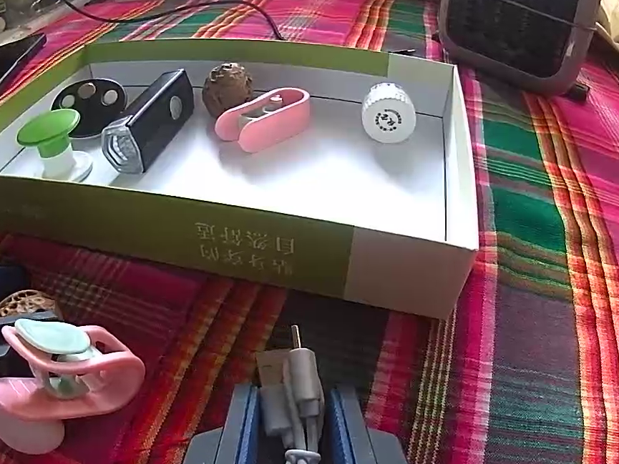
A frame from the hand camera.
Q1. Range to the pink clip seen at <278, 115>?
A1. It's roughly 20.1 centimeters from the lens.

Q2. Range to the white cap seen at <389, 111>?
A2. It's roughly 19.7 centimeters from the lens.

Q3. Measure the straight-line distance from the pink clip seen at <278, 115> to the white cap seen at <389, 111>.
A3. Roughly 5.4 centimeters.

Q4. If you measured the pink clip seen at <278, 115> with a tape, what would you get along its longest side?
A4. It measures roughly 4.7 centimeters.

